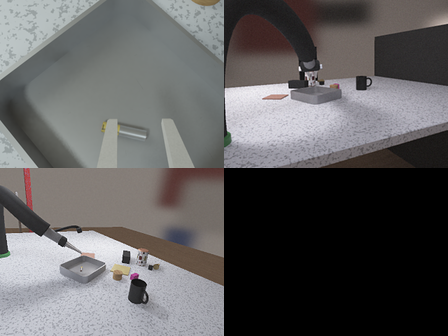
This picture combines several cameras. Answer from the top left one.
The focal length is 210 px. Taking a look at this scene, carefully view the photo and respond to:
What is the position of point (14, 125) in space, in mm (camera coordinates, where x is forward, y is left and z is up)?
(193, 91, -39)

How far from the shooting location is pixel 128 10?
0.24 m

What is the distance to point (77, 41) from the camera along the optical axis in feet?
0.76

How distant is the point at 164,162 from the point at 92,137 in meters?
0.07

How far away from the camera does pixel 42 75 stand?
0.22 meters

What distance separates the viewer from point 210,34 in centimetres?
25.0

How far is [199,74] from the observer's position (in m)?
0.23

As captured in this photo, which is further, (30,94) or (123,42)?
(123,42)

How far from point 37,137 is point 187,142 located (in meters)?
0.15

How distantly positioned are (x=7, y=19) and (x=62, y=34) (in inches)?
3.77

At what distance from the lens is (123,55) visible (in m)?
0.23

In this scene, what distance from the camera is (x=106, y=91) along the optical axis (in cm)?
22.1

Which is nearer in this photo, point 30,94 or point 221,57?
point 30,94

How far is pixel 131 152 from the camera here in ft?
0.67

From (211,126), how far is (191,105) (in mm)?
29

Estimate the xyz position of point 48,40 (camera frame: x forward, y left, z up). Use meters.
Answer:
(0.194, 0.060, 0.041)

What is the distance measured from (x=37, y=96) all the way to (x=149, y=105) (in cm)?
11.8

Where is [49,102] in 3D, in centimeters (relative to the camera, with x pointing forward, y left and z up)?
(21.6, 6.6, -1.9)

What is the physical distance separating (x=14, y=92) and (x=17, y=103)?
1.2 cm

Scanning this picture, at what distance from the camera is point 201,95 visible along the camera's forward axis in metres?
0.22
